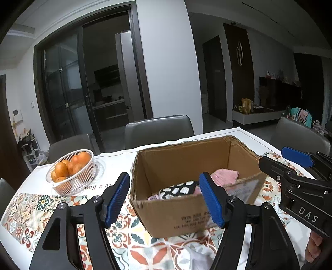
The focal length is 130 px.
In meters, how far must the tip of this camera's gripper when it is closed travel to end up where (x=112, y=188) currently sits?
0.058

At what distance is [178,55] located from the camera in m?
1.140

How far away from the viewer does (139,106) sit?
4.711ft

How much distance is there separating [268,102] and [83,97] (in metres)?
3.389

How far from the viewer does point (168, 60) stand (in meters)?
1.150

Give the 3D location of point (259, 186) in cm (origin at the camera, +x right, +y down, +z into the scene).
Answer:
(16.8, 8.0, 16.9)

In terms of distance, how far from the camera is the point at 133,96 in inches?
55.48

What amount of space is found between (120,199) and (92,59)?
3.744 meters

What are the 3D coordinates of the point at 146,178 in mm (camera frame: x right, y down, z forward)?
(-44, 93, 309)

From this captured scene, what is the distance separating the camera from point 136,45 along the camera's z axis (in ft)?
3.412

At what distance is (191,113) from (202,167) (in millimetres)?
1205

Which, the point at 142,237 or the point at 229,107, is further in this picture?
the point at 229,107

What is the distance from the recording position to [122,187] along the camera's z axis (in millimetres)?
96

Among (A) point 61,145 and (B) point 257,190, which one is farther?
(A) point 61,145

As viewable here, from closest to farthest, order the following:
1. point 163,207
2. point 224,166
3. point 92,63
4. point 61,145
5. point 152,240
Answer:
point 163,207
point 152,240
point 224,166
point 61,145
point 92,63

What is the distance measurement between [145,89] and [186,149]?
1149 mm

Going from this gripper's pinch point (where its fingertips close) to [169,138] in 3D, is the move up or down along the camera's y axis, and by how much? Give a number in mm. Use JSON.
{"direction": "up", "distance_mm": 51}

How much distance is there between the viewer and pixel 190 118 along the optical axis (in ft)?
4.765

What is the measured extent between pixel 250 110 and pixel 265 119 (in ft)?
1.595

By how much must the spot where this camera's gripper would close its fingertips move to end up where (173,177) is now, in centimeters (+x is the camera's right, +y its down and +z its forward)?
(2.4, 5.6, 18.5)

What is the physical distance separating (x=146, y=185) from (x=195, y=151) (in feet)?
0.461

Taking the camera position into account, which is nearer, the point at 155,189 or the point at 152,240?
the point at 152,240

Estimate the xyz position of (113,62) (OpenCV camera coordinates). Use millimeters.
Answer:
(-1327, -2040, 2632)

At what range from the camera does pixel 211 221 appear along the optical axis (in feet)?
0.643

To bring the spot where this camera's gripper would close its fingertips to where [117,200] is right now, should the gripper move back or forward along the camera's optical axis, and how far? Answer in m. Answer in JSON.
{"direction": "back", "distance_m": 0.046}

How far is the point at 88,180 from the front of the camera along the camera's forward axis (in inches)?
15.94

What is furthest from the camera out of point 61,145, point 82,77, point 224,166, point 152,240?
point 82,77
